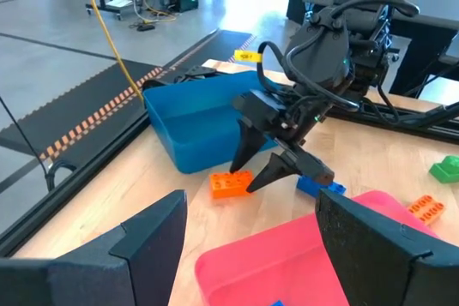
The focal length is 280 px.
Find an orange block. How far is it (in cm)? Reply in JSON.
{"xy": [229, 183], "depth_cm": 40.4}
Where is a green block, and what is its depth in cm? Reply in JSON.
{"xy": [455, 171], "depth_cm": 44.3}
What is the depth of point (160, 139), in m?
0.484
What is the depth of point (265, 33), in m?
3.685
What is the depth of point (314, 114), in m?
0.345
